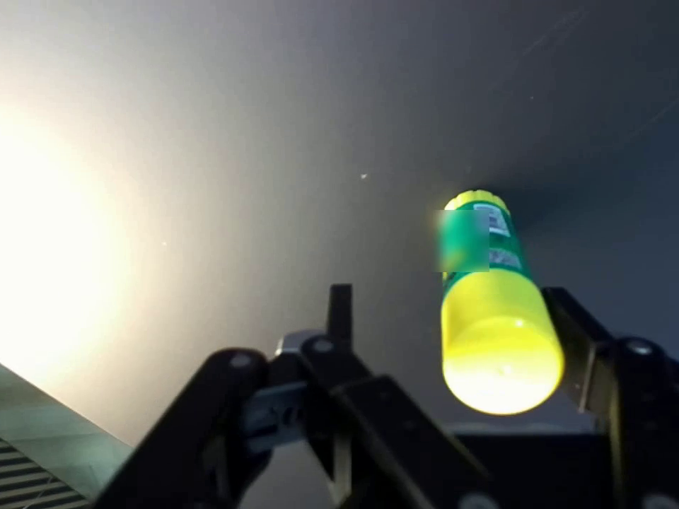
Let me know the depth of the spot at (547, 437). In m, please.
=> 0.094 m
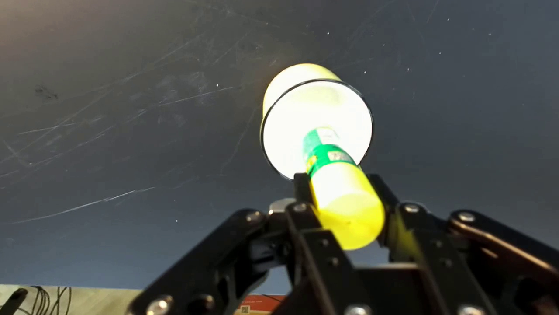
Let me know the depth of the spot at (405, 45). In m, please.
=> 0.324 m
